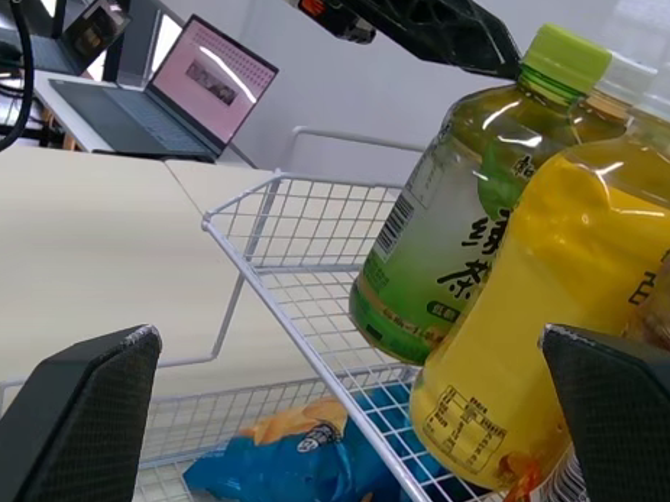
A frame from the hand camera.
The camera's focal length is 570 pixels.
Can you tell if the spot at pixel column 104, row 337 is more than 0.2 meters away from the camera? No.
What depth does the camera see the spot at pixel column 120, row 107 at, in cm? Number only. 115.8
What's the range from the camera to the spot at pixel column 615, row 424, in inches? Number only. 3.2
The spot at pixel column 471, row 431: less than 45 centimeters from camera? Yes.
